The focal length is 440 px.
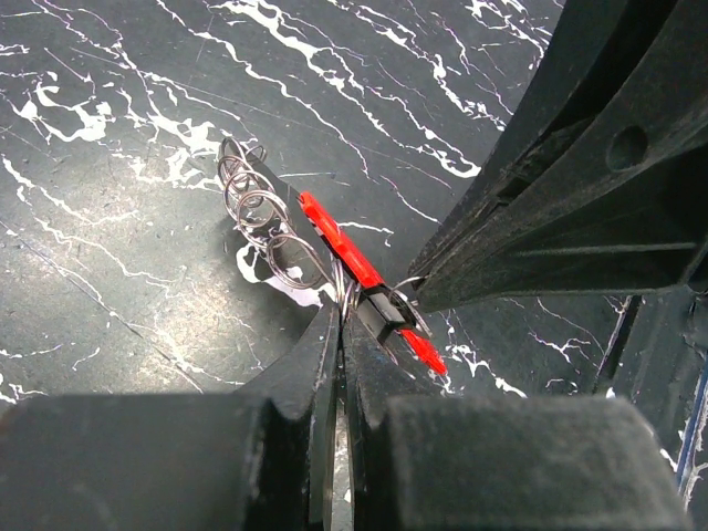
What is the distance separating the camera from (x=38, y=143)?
212 mm

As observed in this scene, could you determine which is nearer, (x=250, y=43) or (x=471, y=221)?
(x=471, y=221)

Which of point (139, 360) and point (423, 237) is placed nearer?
point (139, 360)

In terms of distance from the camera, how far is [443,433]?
3.2cm

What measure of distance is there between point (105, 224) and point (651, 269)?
0.226m

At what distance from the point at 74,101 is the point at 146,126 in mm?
37

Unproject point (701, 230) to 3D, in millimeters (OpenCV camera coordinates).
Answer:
(92, -10, 110)

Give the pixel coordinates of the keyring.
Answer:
(344,249)

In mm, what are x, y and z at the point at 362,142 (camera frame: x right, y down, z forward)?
(10, -78, 269)

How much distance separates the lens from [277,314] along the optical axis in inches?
8.70

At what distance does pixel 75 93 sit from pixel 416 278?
0.206 meters

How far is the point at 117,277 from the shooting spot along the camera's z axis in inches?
8.04

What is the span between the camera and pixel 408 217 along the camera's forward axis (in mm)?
261

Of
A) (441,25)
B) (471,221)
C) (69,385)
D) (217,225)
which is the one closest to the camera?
(471,221)

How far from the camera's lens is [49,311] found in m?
0.192

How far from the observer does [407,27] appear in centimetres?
31.1

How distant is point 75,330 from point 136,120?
0.114 meters

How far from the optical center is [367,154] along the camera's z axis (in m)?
0.267
